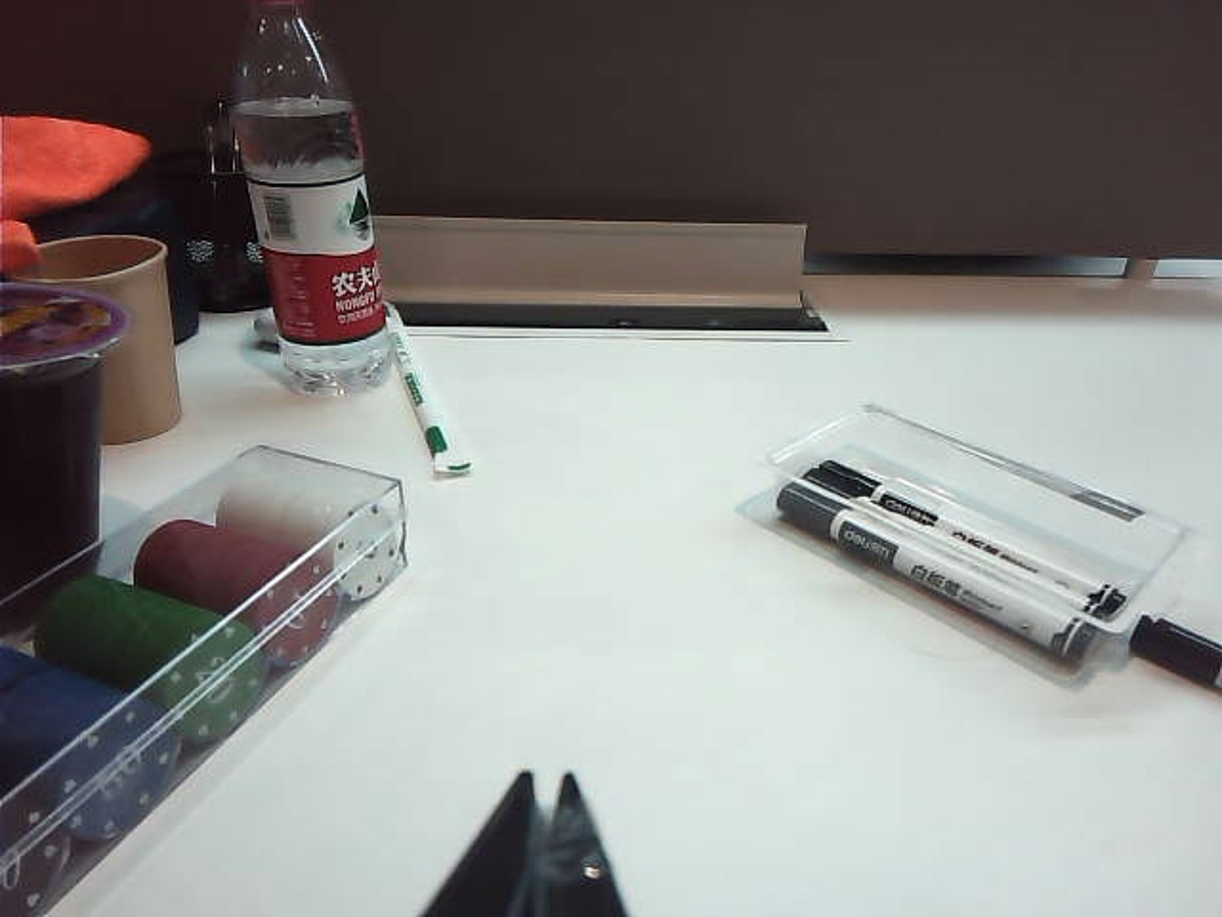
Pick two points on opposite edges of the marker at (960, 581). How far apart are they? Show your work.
Real span ≈ 14.2 cm
Endpoints: (779, 492), (1088, 644)
Apparent span = √((1088 - 779)² + (644 - 492)²) = 344 px
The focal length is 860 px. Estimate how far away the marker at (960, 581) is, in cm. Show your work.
Depth = focal length · real span / apparent span = 860 · 14.2 / 344 = 35.5 cm
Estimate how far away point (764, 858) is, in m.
0.256
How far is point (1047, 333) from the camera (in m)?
0.642
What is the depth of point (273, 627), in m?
0.300
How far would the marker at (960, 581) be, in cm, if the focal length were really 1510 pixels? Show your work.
Depth = focal length · real span / apparent span = 1510 · 14.2 / 344 = 62.3 cm
